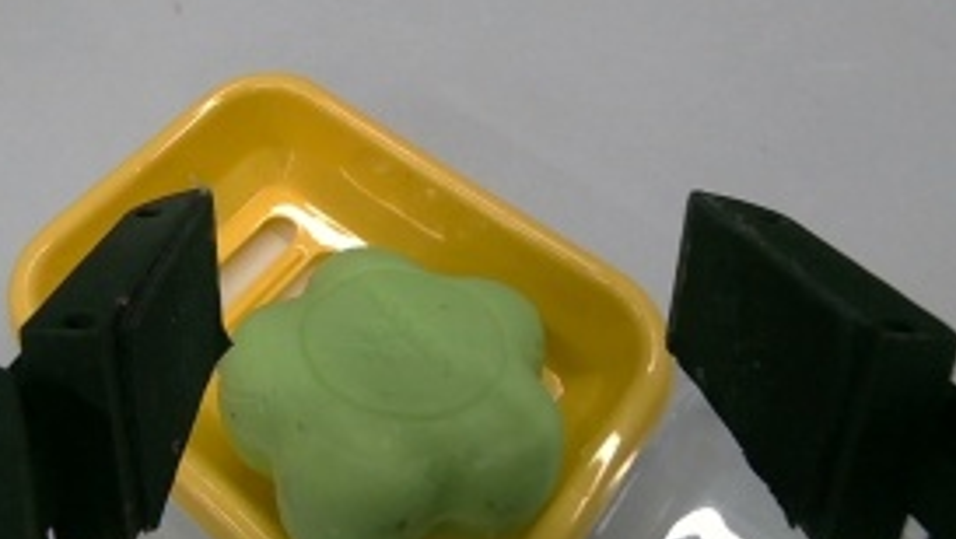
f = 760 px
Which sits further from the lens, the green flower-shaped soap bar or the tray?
the tray
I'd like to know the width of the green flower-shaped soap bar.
60 mm
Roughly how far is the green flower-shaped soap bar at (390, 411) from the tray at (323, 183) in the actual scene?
81 mm
